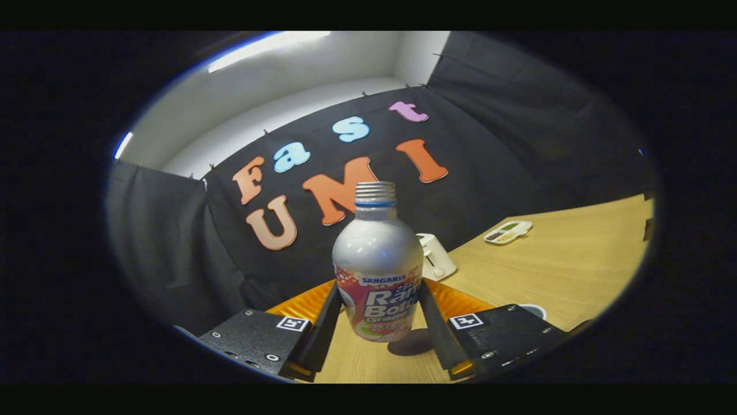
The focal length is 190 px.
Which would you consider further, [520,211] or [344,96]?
[344,96]

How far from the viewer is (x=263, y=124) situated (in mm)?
1086

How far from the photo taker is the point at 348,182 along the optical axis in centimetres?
86.9

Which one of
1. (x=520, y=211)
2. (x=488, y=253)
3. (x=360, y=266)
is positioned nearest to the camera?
(x=360, y=266)

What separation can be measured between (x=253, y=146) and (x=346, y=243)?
1238mm

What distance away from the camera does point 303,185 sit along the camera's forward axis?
2.918ft

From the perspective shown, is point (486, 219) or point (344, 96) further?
point (344, 96)

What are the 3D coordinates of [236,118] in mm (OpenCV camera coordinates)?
(-1191, -976, 1112)

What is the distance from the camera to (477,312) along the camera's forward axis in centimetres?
7.2

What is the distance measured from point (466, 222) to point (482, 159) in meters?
0.38

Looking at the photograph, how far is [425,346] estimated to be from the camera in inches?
8.43

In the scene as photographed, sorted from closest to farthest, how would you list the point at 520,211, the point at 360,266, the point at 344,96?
the point at 360,266 → the point at 520,211 → the point at 344,96

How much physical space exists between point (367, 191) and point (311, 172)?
86.9 cm

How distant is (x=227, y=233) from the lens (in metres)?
0.91

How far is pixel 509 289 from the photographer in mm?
236

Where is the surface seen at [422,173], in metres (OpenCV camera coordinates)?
(0.237, -0.225, 0.842)

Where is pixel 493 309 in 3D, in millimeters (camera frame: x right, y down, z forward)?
(63, 57, 71)

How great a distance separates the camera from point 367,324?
11.7 centimetres

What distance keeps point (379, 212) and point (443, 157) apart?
0.87 meters

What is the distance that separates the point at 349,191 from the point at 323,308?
0.80 meters

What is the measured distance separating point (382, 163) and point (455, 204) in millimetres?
409

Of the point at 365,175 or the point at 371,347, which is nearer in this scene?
the point at 371,347

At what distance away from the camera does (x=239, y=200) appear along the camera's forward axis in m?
0.92
